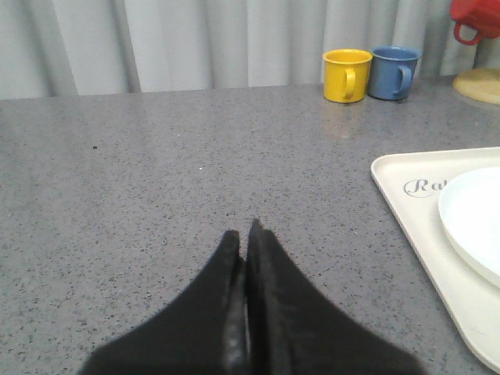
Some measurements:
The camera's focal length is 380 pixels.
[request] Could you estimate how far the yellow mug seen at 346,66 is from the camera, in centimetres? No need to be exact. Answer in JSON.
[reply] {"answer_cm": 58}
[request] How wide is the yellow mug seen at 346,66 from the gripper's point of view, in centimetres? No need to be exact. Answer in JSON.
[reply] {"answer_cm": 7}
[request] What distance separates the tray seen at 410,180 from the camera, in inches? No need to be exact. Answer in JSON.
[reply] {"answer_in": 17}
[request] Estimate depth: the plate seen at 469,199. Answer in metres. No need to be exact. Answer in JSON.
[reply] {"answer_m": 0.38}
